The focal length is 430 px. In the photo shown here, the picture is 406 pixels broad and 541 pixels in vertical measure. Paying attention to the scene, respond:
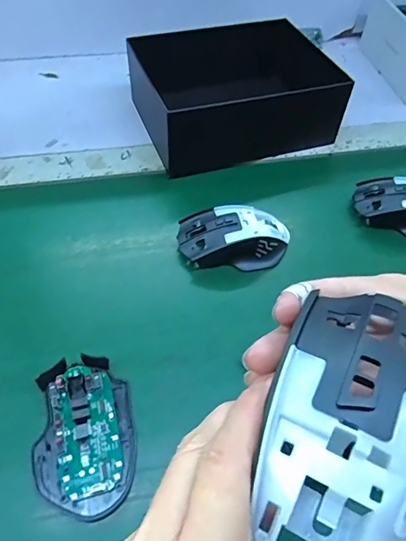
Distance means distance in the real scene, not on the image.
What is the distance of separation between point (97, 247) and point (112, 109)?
0.838ft

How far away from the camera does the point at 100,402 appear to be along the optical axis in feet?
1.10

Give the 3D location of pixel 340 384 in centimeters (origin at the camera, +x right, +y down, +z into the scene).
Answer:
(4.5, 3.7, 14.0)

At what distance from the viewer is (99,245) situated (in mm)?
451

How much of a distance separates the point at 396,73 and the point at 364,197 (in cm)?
30.7

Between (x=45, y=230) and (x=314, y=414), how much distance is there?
15.37 inches

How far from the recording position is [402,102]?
0.64 metres

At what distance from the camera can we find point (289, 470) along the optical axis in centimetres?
13.3

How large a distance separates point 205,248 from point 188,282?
0.129 feet

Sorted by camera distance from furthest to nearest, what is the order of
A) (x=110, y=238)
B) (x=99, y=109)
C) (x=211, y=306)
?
(x=99, y=109), (x=110, y=238), (x=211, y=306)

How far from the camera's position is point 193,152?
49.4cm

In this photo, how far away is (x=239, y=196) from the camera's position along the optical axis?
0.51 metres

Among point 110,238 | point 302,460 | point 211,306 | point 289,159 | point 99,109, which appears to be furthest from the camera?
point 99,109

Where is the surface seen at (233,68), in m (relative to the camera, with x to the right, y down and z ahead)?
(0.043, -0.283, 0.596)

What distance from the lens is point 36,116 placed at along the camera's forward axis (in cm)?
58.7

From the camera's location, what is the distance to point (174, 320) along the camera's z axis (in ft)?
1.35

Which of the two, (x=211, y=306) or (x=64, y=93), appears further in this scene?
(x=64, y=93)

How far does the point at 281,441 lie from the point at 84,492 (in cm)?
21.8

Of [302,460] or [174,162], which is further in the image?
[174,162]

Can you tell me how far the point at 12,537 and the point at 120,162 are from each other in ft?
1.30

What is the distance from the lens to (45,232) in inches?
17.90

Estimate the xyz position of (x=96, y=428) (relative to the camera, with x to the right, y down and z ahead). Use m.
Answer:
(-0.081, 0.121, 0.324)

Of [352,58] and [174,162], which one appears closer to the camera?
[174,162]
